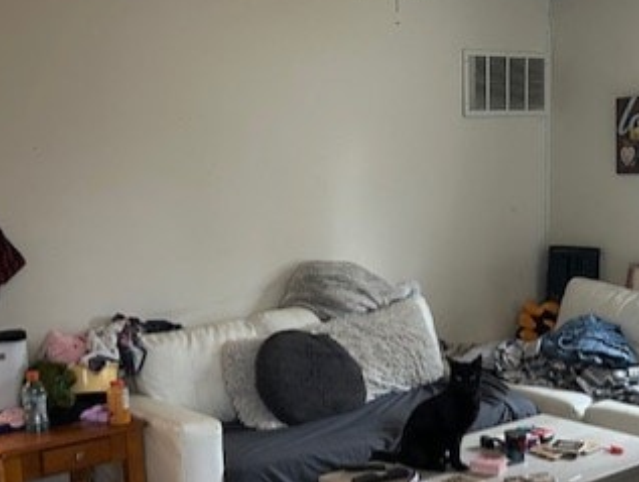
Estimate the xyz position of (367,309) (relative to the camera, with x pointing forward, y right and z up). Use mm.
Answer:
(4407, 227, -324)

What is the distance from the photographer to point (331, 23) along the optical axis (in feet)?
14.9

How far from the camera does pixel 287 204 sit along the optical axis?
443 centimetres

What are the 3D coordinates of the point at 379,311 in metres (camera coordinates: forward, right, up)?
(4.40, 0.28, -0.33)

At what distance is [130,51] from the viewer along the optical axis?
3.92 meters

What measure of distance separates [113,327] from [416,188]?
6.09 ft

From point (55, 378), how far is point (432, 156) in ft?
7.79

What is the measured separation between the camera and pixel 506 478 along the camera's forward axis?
2893 mm

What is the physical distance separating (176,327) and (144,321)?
0.14 m

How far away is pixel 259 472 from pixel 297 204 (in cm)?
152

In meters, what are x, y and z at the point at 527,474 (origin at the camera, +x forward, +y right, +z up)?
(2.92, 0.65, -0.73)

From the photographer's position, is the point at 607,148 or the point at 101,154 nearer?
the point at 101,154

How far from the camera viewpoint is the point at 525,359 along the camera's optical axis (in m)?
4.64

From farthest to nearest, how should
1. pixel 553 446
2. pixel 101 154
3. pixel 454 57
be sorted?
pixel 454 57
pixel 101 154
pixel 553 446

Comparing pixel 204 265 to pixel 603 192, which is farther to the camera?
pixel 603 192

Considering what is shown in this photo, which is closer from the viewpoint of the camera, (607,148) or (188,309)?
(188,309)

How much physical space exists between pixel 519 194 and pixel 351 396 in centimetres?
202

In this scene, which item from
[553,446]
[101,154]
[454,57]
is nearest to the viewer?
[553,446]

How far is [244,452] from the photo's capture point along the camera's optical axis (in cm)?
344

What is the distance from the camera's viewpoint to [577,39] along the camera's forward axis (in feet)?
17.3

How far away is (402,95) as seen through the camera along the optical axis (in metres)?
4.83

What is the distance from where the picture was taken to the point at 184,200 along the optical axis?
4101 mm

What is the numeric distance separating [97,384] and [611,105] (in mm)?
3152
